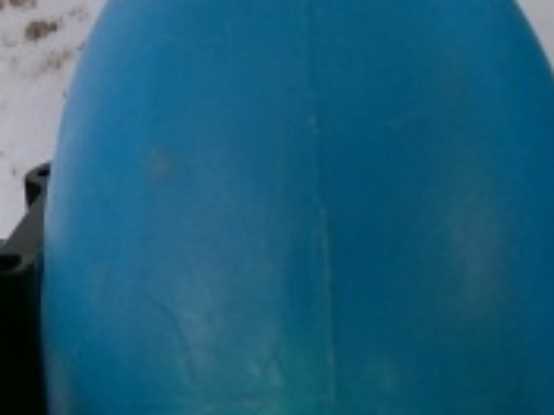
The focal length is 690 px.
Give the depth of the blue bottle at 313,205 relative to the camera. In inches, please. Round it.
3 inches.
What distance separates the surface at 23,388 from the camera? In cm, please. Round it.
8 centimeters.
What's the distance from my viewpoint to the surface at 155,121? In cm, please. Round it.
7 centimeters.
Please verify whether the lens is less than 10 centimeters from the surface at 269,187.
Yep.
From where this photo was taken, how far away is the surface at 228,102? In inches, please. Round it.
3 inches.
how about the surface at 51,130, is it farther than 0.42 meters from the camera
Nope.
